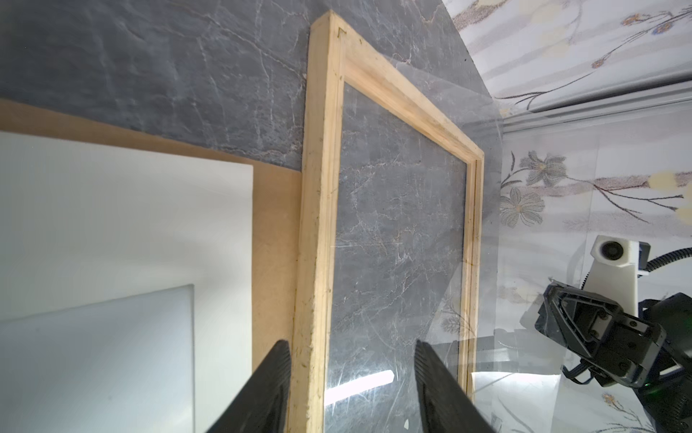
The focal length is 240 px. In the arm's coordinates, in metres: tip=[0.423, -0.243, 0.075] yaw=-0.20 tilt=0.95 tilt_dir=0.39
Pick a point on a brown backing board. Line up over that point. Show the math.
Brown backing board: pixel (275, 259)
Spot straight below the gripper: (267, 312)
Gap right in the picture ≈ 0.005 m
Gap up in the picture ≈ 0.027 m
Picture right, in the arm's axes = (cos(yaw), sin(yaw)) = (cos(-0.20), sin(-0.20)) = (0.980, -0.199)
Picture up, in the arm's axes = (-sin(yaw), cos(yaw)) = (0.199, 0.980)
Move = gap right * picture right + gap up * picture up = 0.005 * (0.980, -0.199) + 0.027 * (0.199, 0.980) = (0.010, 0.025) m
Goal = tip + move = (0.423, -0.243) + (0.010, 0.025) = (0.433, -0.218) m
Length of the move = sqrt(0.010^2 + 0.025^2) = 0.027 m
Lined up to begin with (within 0.02 m)? 0.027 >= 0.02, so no
